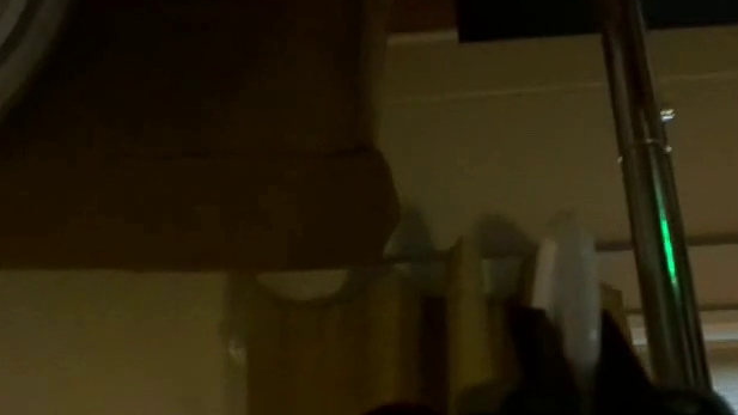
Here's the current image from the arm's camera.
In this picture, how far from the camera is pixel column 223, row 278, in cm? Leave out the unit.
151
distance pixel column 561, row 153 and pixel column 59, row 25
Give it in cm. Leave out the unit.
90
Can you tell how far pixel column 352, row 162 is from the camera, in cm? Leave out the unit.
115
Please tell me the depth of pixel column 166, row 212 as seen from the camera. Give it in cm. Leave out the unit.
117
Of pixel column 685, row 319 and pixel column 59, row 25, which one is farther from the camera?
pixel column 59, row 25
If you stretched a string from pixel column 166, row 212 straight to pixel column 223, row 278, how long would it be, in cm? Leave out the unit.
36
